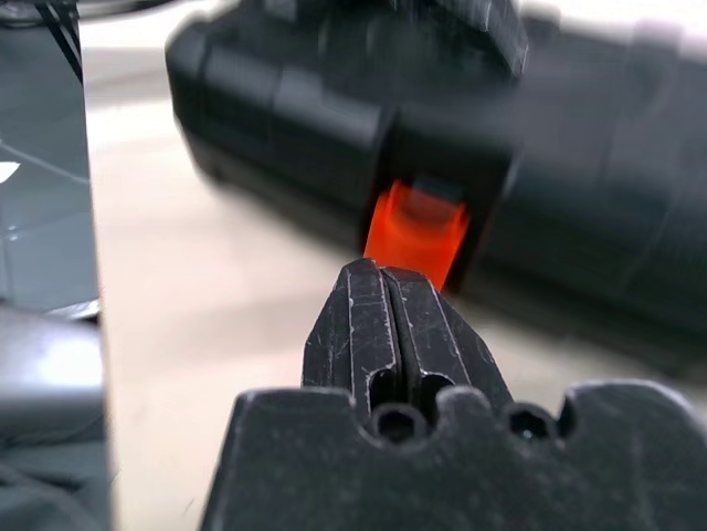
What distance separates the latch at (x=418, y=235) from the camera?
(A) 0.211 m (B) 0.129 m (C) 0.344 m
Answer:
B
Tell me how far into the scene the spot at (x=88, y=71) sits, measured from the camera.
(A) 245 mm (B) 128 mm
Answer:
A
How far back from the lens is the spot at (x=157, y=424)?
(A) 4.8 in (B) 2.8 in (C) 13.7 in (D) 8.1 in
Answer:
A
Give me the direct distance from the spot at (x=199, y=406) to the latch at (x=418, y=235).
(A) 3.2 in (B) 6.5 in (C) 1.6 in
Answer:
A
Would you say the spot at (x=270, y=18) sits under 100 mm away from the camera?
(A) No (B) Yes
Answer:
A
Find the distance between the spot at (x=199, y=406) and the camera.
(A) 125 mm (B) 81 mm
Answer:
A
